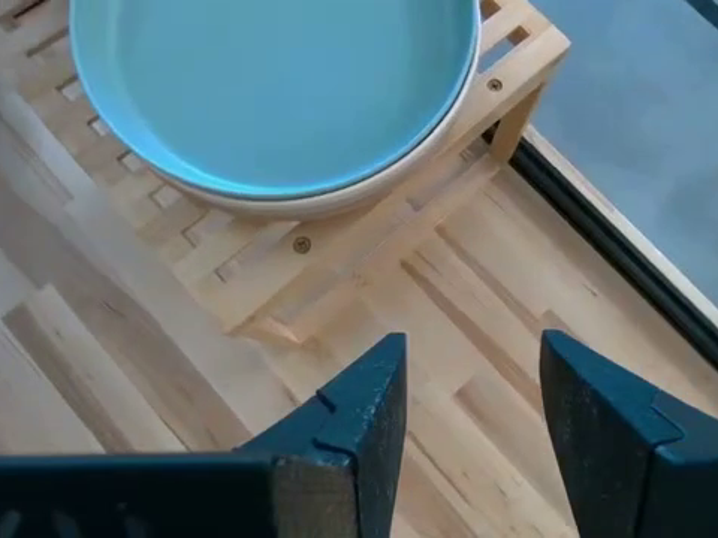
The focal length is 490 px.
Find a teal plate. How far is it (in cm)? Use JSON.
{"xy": [269, 96], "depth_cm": 23.9}
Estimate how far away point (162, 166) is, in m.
0.207
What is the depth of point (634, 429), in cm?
6.6
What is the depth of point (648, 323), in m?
0.428
